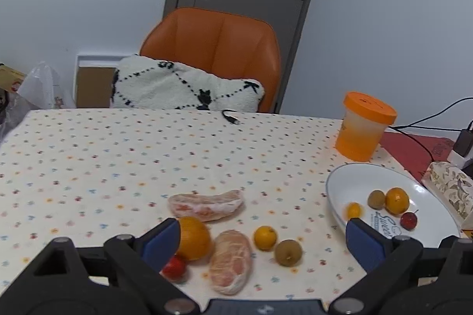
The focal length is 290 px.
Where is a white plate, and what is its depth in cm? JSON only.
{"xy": [352, 182], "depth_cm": 40.0}
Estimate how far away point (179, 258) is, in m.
0.230
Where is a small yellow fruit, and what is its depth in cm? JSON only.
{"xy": [264, 236], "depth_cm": 28.1}
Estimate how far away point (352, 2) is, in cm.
131.8
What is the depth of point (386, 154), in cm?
56.3
